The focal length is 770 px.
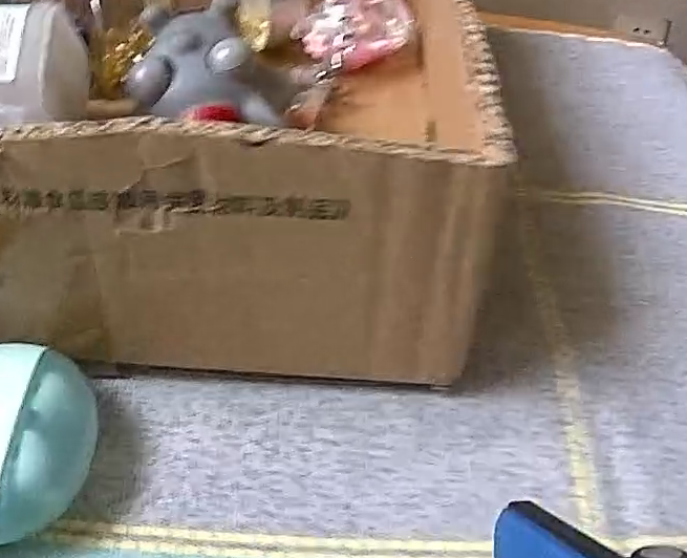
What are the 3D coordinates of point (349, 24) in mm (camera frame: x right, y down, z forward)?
(4, -105, 313)

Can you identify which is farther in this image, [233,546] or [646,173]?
[646,173]

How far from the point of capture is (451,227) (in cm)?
17.5

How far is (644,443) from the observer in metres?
0.208

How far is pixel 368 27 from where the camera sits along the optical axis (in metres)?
0.317

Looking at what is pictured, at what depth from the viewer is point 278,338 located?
0.199 m

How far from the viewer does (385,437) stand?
0.205m

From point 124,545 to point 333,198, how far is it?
96mm

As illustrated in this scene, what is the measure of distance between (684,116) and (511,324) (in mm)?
192

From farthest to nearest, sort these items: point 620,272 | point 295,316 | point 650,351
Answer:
point 620,272 > point 650,351 > point 295,316

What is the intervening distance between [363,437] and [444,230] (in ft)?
0.205

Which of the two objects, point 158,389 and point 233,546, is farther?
point 158,389

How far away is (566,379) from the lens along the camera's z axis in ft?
0.738

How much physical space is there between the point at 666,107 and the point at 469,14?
0.588 feet

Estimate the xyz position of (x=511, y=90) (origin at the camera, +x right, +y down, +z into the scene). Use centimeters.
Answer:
(8.1, -8.9, 35.8)

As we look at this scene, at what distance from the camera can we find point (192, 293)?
189 millimetres

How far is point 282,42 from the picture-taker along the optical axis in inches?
12.86

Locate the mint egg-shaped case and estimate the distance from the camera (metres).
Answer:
[7,454], 0.165 metres
